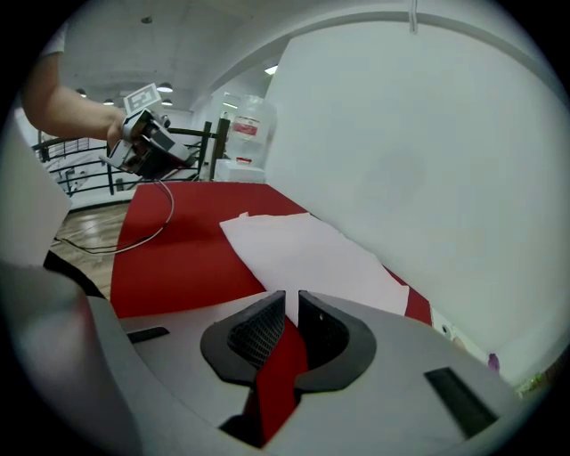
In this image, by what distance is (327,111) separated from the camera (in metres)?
0.573

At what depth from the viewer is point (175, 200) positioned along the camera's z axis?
413mm

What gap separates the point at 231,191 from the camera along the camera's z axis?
645mm

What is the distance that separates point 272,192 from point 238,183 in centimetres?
22.0

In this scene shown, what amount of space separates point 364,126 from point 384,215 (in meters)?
0.407

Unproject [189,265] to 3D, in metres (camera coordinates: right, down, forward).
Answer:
(-0.215, 0.083, 0.241)

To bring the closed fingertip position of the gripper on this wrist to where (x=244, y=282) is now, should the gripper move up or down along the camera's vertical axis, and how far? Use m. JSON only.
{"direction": "down", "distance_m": 0.064}

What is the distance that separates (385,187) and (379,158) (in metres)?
0.127

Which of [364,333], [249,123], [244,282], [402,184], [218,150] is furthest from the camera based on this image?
[218,150]

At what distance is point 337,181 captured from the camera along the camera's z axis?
61.6cm

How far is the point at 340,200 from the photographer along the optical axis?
2.039 ft

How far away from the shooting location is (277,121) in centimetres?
81.2

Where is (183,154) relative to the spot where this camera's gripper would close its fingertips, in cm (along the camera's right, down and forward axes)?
(-17.5, -17.7, 7.2)

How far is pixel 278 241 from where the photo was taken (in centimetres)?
40.6

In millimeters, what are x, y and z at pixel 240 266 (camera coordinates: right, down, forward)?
(-116, 92, 292)

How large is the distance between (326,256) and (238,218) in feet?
1.024

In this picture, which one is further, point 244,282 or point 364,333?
point 244,282

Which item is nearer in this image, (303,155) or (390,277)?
(390,277)

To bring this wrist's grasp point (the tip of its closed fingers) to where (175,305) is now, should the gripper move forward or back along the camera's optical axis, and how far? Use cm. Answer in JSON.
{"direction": "forward", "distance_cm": 6.0}

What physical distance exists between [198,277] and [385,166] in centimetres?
71.2

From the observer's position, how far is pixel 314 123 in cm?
63.6

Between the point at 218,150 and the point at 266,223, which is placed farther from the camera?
the point at 218,150

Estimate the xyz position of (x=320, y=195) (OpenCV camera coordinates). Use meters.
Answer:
(0.156, -0.165, 0.692)

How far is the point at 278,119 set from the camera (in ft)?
2.643

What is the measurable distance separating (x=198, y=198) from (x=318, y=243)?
510mm

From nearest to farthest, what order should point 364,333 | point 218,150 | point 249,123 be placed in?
point 364,333 → point 249,123 → point 218,150

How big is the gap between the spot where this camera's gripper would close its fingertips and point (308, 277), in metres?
0.232
